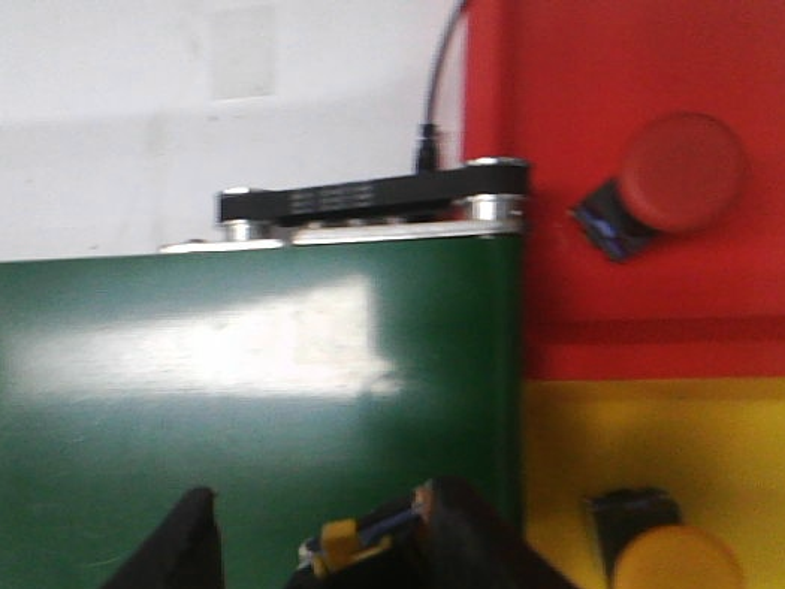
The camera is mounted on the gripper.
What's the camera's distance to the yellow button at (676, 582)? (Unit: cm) Depth: 23 cm.
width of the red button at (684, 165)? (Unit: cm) About 3 cm, judging by the image.
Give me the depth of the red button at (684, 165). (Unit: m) Its depth is about 0.23 m.
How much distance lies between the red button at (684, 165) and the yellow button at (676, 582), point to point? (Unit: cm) Approximately 13 cm.
